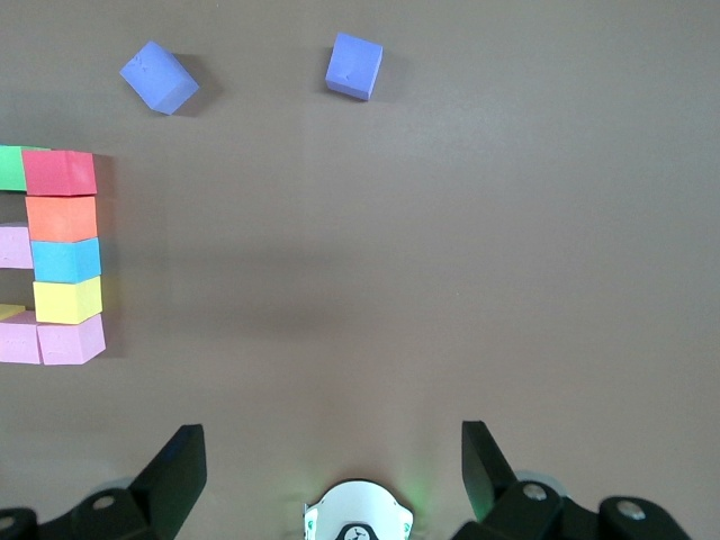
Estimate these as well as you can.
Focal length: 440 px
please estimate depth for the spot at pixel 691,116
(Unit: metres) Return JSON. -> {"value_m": 0.616}
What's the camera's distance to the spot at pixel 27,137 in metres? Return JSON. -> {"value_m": 0.636}
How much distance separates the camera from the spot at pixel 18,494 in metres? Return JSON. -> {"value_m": 0.767}
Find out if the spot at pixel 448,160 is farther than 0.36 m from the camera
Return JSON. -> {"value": true}
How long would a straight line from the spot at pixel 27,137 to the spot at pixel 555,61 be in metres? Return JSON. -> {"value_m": 0.771}
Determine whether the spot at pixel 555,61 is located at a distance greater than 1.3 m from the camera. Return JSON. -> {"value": false}
